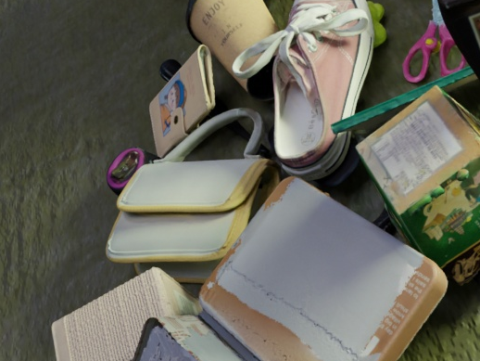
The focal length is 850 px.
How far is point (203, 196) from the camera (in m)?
0.800
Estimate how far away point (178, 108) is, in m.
0.900
